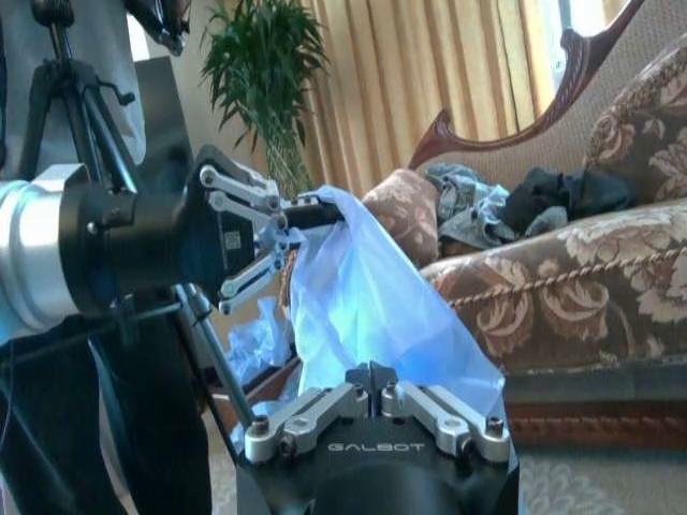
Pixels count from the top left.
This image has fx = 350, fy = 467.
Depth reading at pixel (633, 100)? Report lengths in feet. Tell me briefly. Maybe 4.0 feet.
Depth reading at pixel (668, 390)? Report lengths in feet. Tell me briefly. Maybe 2.6 feet.
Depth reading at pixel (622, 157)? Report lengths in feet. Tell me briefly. Maybe 4.0 feet.
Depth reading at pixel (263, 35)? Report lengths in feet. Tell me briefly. Maybe 6.6 feet.
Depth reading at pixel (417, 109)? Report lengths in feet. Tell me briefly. Maybe 8.3 feet.
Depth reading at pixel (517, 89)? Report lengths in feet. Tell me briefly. Maybe 7.0 feet.
